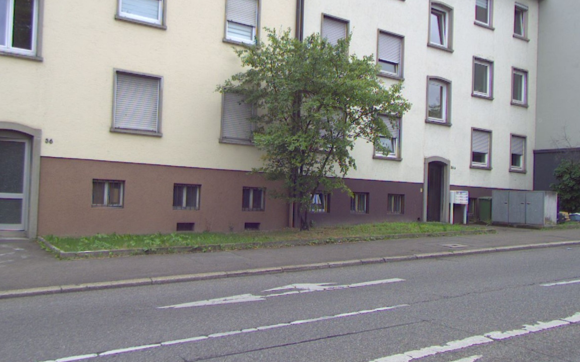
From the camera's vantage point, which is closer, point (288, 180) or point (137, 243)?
point (137, 243)

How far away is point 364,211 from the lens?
1815cm

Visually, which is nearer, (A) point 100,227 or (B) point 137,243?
(B) point 137,243

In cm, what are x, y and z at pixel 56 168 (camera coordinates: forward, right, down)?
(1189, -586, -30)

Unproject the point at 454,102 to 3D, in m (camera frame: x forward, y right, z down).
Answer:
(21.01, 6.64, -3.11)

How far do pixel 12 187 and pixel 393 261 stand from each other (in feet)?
29.9

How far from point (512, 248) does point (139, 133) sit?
10.1m

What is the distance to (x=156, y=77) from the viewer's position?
13453 millimetres

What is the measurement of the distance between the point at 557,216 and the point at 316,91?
12752mm

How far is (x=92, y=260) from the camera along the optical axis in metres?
8.77

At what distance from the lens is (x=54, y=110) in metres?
11.8

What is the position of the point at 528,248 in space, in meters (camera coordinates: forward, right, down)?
(13.27, 5.99, 1.64)

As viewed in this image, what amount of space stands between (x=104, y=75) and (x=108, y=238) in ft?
14.1

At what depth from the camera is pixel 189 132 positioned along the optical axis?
14.1 m

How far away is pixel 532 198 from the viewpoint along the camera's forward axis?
19.4 m

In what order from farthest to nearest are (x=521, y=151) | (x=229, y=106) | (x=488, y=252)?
(x=521, y=151), (x=229, y=106), (x=488, y=252)

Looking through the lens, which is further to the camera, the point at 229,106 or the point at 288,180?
the point at 229,106

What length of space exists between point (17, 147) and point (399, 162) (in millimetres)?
13203

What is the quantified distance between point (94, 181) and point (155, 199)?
68.0 inches

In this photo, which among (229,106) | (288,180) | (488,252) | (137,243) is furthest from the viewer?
(229,106)

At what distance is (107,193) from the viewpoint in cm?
1288

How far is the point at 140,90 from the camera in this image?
13.2m

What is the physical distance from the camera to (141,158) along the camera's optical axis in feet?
43.3
